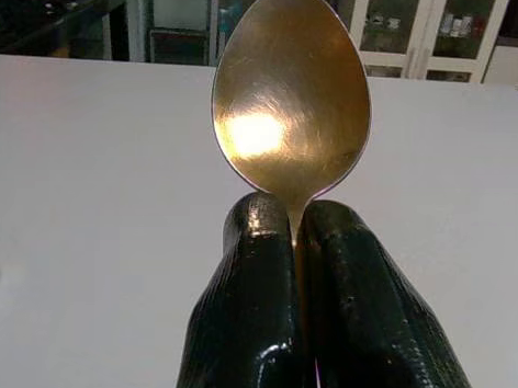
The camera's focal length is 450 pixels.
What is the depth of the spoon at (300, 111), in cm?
12.4
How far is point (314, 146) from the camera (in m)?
0.119
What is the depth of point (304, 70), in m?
0.123
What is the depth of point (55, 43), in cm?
101.4
